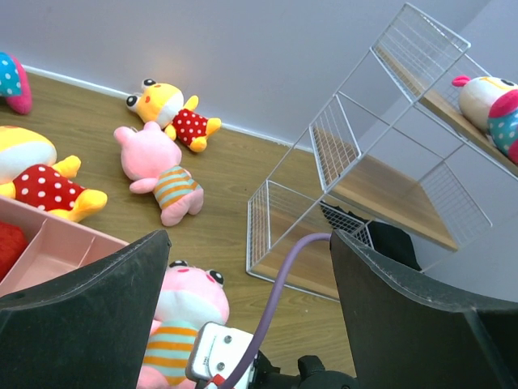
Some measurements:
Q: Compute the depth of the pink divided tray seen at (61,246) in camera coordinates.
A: 42.1 cm
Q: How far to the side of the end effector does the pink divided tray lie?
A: 26.1 cm left
